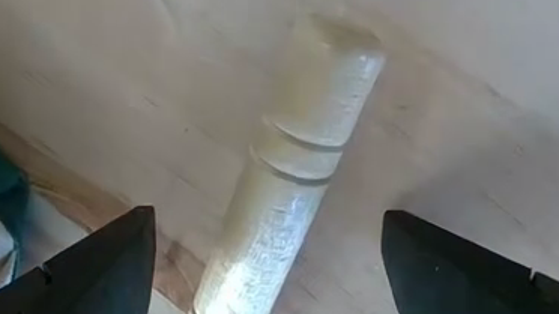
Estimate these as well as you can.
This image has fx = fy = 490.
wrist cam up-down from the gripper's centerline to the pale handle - 10 mm up.
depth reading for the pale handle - 97 mm.
